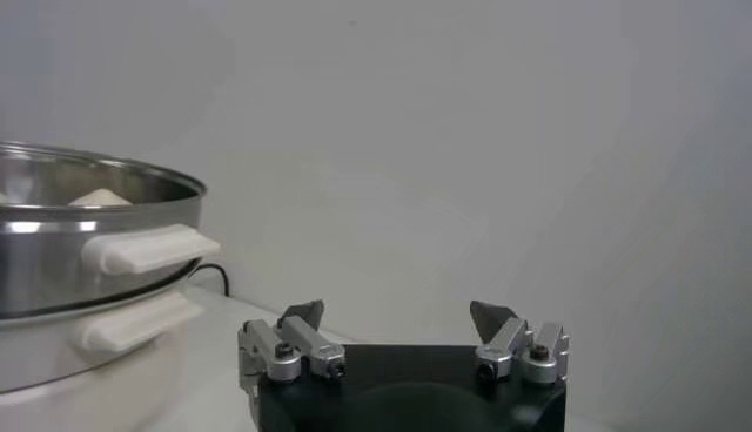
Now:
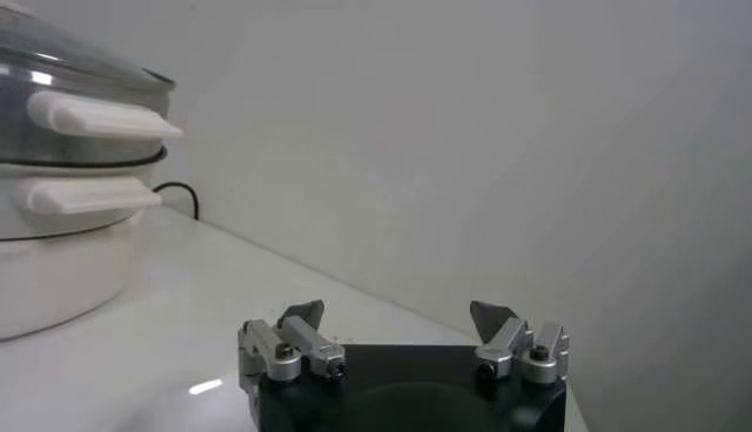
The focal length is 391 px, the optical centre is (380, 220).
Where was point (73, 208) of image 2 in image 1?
[125, 344]
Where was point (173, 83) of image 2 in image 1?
[205, 188]
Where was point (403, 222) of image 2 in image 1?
[433, 283]
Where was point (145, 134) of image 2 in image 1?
[187, 258]
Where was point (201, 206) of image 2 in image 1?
[231, 282]
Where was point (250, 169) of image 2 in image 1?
[276, 243]
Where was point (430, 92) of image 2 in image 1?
[445, 154]
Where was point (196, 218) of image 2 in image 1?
[227, 295]
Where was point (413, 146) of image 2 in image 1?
[434, 207]
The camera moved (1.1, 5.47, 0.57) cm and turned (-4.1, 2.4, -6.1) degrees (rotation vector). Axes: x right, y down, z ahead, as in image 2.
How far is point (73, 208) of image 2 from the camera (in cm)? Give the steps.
In image 1: (125, 344)
Lens distortion: small
Without the rotation = (125, 344) rotated by (4.1, -2.4, 6.1) degrees = (95, 288)
Shift in y = 288 - 208 = 80 px
Pixels from centre = 288 - 220 = 68 px
Depth = (focal length · move down - pixels from centre · move ahead) / shift = (391 · 5.47 - 68 · 0.57) / 80 = (2138.77 - 38.76) / 80 = 2100.01 / 80 = 26.3 cm
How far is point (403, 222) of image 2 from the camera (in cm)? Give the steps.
In image 1: (433, 283)
Lens distortion: small
Without the rotation = (433, 283) rotated by (4.1, -2.4, 6.1) degrees = (411, 259)
Shift in y = 259 - 222 = 37 px
Pixels from centre = 259 - 220 = 39 px
Depth = (focal length · move down - pixels from centre · move ahead) / shift = (391 · 5.47 - 39 · 0.57) / 37 = (2138.77 - 22.23) / 37 = 2116.54 / 37 = 57.2 cm
